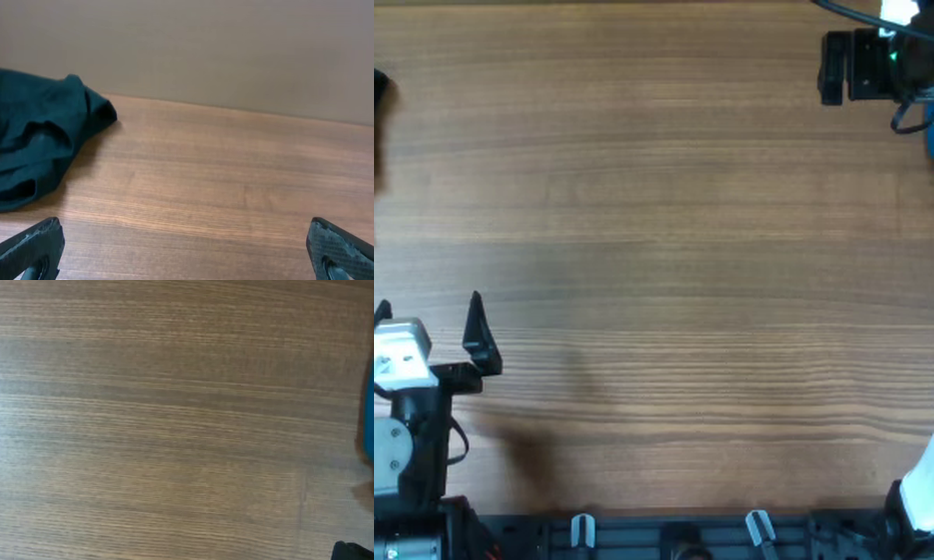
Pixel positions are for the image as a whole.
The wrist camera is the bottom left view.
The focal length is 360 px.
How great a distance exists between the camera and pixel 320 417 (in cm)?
32.3

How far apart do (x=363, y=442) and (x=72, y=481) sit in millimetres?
266

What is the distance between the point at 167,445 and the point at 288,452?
4.29 inches

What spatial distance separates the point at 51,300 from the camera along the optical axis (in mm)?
328

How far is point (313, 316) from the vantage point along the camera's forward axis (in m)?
0.325

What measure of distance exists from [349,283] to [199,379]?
0.159 m

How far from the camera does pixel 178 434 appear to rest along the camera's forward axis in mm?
323

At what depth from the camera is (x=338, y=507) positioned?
320 millimetres

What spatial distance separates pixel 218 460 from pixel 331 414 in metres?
0.109

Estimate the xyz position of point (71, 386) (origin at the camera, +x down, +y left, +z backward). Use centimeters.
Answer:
(-3.1, 10.8, -32.5)

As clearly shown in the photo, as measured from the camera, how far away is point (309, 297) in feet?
1.069

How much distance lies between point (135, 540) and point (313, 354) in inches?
9.20

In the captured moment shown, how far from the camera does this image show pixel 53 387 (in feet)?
1.068

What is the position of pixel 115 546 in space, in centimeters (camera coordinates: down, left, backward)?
(11.7, 6.7, -32.1)

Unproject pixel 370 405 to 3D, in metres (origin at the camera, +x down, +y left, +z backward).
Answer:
(-0.012, -0.159, -0.315)

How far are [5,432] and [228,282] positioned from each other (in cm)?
25.1

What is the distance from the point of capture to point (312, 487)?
32.1 centimetres

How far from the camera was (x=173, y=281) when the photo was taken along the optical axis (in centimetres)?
32.7
